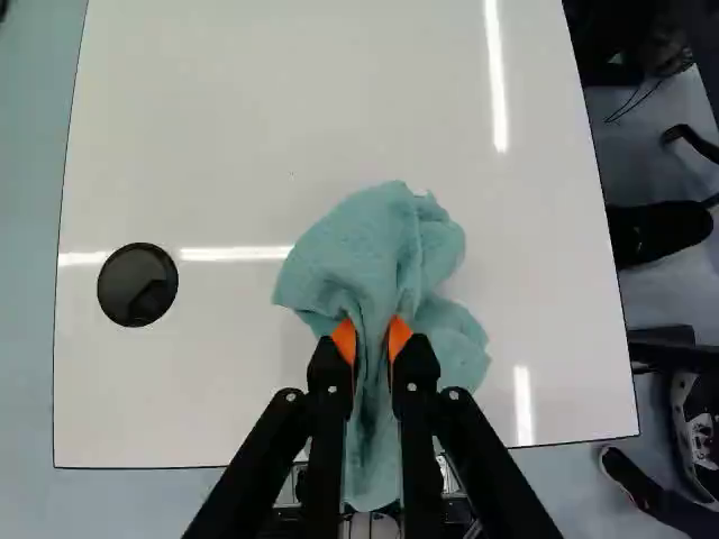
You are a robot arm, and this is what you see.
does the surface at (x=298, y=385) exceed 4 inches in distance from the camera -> Yes.
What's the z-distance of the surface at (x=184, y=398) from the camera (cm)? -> I'd say 27.2 centimeters.
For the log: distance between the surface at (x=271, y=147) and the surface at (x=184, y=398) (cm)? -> Estimated: 28.2 centimeters.
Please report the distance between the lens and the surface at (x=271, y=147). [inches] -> I'd estimate 11.8 inches.
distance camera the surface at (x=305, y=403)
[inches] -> Roughly 4.8 inches from the viewpoint.
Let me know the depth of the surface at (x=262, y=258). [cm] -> 28.7 centimeters or so.
